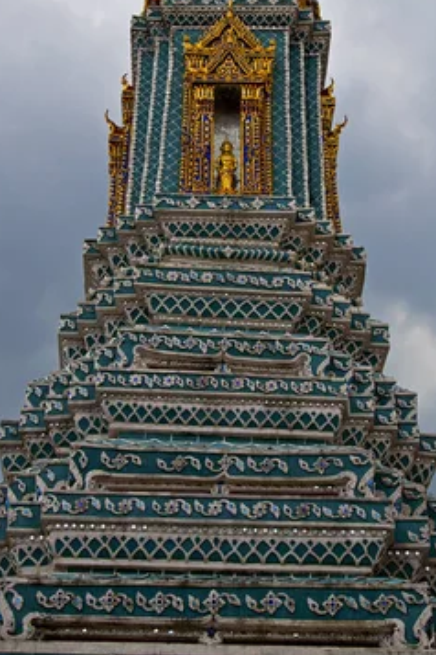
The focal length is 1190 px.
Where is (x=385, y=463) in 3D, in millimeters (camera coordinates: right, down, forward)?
(1955, 1577, 13933)

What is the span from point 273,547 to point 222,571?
21.3 inches

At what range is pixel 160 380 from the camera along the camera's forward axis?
12938 mm

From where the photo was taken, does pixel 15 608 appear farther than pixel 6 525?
No

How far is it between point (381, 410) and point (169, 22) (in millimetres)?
8687

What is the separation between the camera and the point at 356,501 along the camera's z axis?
445 inches

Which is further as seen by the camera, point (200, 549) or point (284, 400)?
point (284, 400)

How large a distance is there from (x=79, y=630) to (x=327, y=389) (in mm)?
4213

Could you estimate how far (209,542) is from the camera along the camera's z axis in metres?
10.9

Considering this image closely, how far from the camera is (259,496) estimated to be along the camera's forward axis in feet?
37.6

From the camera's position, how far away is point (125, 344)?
44.5 feet

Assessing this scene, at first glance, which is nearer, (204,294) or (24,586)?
(24,586)

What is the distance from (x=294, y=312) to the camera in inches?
580

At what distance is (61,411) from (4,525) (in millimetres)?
1807

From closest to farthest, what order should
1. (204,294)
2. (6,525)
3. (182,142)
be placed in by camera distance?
1. (6,525)
2. (204,294)
3. (182,142)

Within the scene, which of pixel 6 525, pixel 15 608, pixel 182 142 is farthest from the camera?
pixel 182 142

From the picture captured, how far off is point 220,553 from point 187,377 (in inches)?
104

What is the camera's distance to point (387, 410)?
1404cm

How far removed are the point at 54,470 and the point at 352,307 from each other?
5461 millimetres

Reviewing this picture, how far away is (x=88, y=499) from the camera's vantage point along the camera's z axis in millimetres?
11103

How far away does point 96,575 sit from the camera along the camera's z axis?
10.5m

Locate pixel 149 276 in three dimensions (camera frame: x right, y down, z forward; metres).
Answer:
(-0.87, -0.65, 14.97)

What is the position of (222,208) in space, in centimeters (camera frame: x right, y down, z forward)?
(6, -166, 1648)
